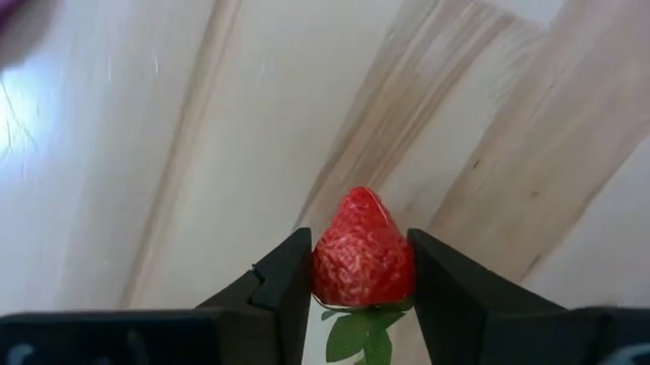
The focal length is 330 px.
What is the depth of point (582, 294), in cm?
12.3
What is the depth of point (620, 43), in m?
0.099
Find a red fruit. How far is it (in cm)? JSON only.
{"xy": [364, 265], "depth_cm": 8.8}
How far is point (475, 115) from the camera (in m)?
0.110
